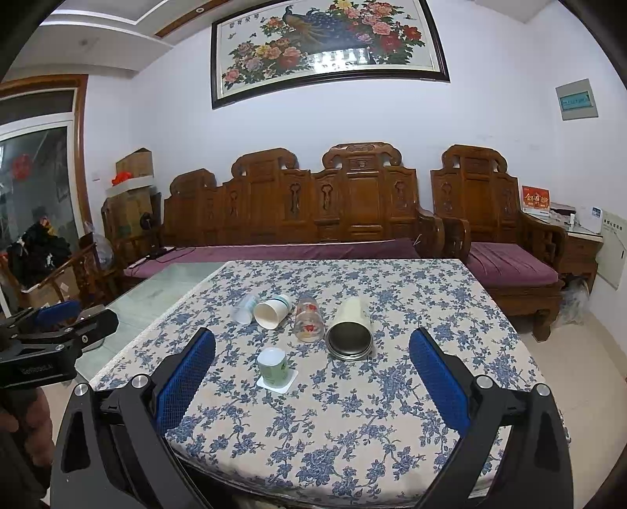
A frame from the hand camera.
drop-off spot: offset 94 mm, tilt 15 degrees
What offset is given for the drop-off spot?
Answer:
94 mm
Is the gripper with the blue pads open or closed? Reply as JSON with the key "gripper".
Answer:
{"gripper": "open"}
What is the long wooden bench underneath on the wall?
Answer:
The long wooden bench is under a framed picture of flowers and a bird.
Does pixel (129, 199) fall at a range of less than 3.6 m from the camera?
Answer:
yes
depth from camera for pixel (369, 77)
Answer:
About 1.25 m from the camera.
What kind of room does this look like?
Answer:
It looks like a living room with carved wooden furniture and white walls.
